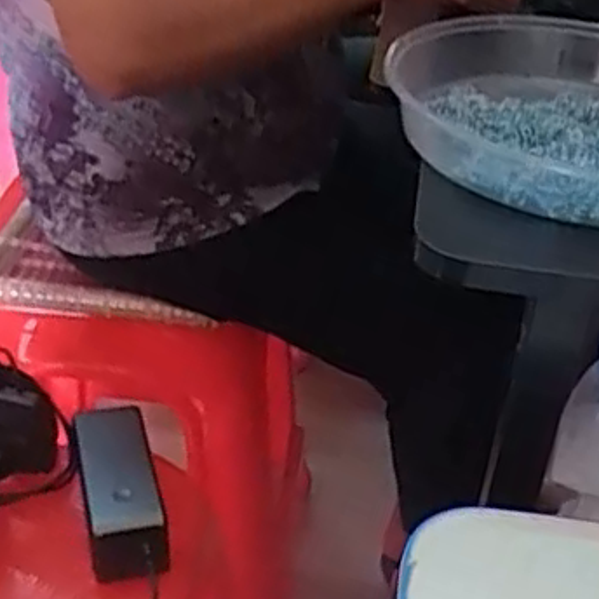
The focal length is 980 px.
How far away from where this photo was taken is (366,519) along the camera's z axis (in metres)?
1.448

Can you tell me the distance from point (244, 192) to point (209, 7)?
0.186 m

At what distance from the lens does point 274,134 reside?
90.5cm

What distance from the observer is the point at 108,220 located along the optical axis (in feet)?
2.887

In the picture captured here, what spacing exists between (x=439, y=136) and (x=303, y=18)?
0.753ft

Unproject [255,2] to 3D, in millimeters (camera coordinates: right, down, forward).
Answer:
(-30, -213, 754)

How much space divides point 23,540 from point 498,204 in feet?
1.393

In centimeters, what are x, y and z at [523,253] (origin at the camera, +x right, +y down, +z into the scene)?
(11.5, -2.3, 50.4)

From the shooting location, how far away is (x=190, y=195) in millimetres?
872

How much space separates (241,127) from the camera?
86.9 cm

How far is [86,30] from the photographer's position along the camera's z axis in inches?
28.78

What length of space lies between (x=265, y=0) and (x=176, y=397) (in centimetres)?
39.7

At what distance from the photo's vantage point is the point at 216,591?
2.711 feet

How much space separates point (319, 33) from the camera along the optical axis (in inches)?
31.93

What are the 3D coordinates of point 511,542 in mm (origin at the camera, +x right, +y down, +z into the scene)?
(104, 119, 465)

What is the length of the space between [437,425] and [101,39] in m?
0.518

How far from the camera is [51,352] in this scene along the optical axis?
1000 millimetres

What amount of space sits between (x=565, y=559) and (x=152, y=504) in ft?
1.013
